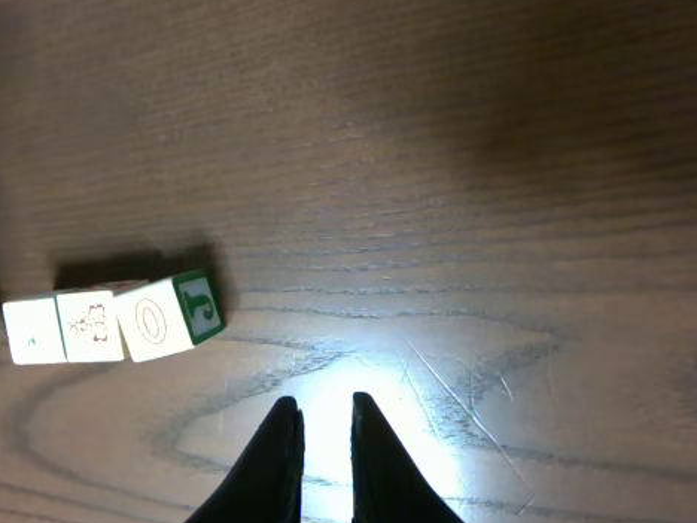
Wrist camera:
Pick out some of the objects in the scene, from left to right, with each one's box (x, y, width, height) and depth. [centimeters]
white toy block: [3, 294, 64, 71], 21.5 cm
white toy block: [57, 289, 68, 73], 20.6 cm
white toy block: [116, 270, 109, 92], 19.3 cm

